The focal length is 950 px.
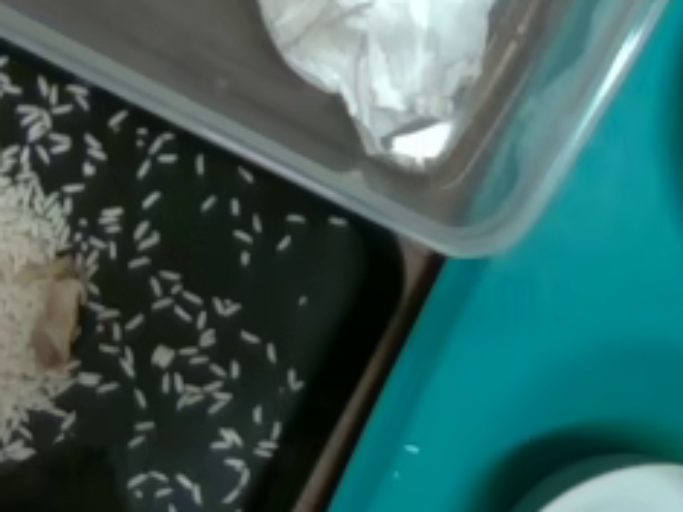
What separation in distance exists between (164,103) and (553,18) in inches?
5.75

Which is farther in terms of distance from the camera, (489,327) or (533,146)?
(489,327)

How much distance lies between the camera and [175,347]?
1.145 ft

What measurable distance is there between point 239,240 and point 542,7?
0.133m

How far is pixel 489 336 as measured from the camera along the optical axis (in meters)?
0.353

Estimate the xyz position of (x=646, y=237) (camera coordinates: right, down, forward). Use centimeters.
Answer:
(11.5, -0.6, 34.8)

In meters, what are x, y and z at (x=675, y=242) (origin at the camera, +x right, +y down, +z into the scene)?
(0.127, -0.004, 0.348)

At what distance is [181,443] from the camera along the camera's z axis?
1.158 ft

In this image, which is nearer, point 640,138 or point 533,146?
point 533,146

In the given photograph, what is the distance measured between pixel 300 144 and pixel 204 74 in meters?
0.042

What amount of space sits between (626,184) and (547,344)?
0.221 feet

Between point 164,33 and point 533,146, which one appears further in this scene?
point 164,33

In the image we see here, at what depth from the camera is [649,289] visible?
35.1 centimetres

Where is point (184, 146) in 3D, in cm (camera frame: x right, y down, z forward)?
(-5.1, -3.8, 34.0)

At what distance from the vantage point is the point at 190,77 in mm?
335

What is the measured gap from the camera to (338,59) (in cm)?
30.1

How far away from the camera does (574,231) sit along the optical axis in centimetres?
34.8

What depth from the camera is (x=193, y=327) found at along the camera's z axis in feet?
1.142

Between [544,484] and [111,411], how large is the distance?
154 mm

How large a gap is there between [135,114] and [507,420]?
6.70 inches

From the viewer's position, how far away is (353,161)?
1.079ft
